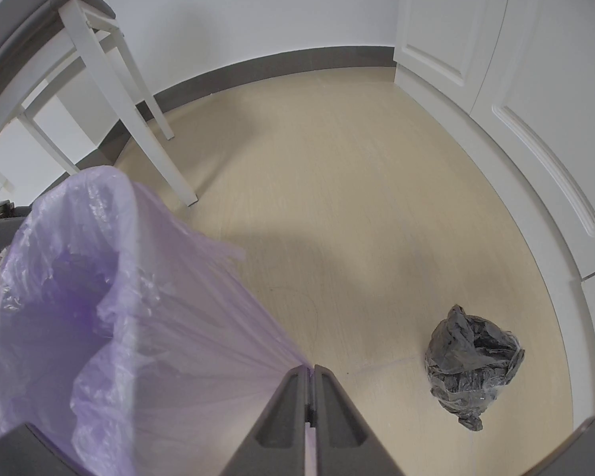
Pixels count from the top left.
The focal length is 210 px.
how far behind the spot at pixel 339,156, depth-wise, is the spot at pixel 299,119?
That's about 0.097 metres.
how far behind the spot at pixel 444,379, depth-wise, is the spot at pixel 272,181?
That's about 0.279 metres.
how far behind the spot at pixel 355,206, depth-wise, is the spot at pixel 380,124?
That's about 0.124 metres.
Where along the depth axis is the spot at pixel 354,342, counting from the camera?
I'd say 0.241 metres.
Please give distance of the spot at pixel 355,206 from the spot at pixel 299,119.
Around 0.326 metres, point to point.
